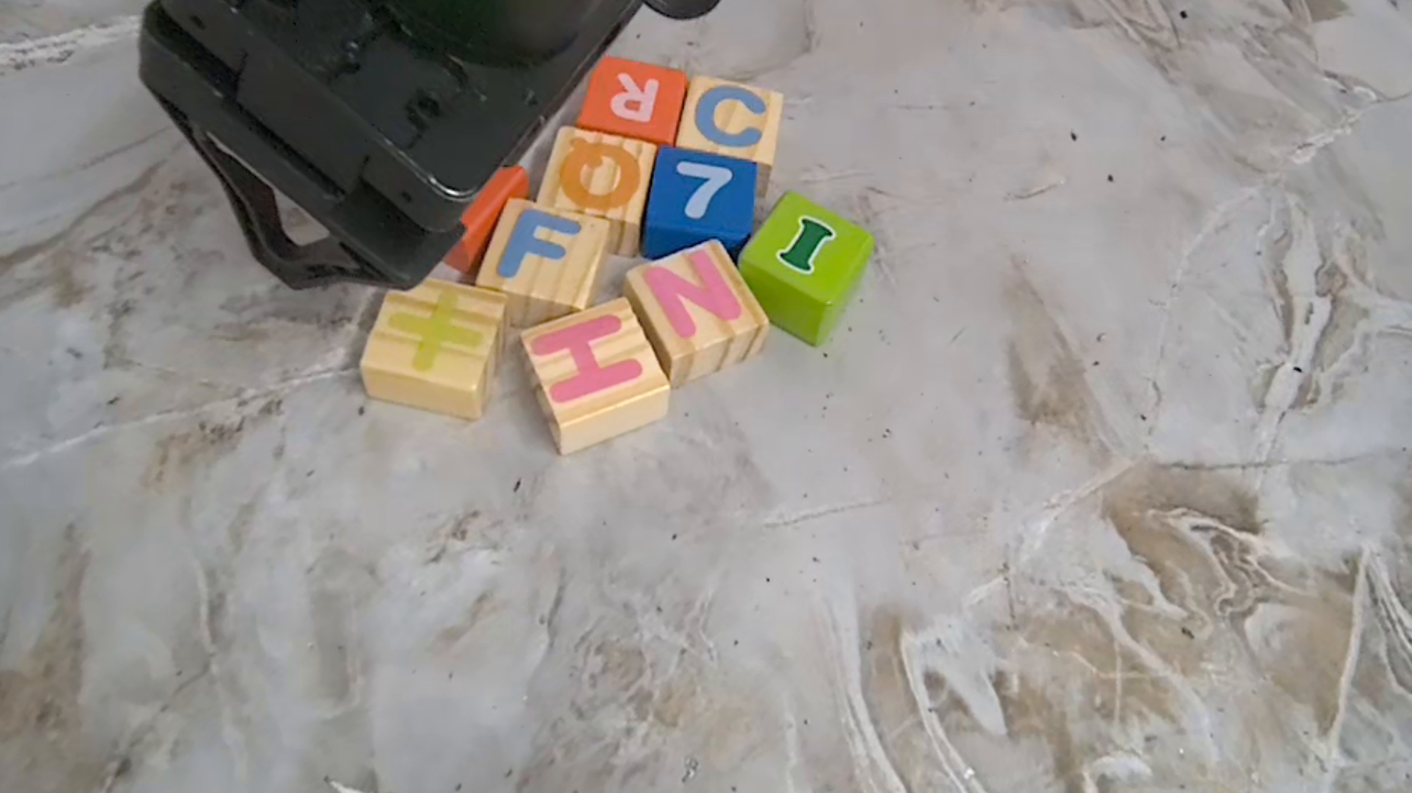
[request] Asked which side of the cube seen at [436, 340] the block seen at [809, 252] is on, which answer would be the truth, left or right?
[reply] Right
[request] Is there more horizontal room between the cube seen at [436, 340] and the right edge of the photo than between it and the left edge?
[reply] Yes
